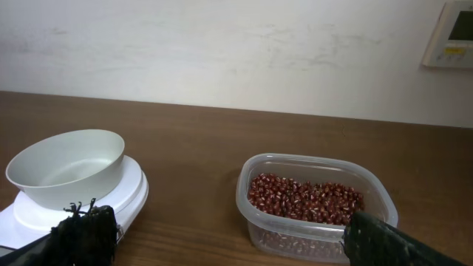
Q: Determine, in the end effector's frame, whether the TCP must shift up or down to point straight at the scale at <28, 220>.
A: down
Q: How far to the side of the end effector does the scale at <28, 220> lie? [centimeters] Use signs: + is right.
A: -22.8
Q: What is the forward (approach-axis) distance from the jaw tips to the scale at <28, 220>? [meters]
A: 0.125
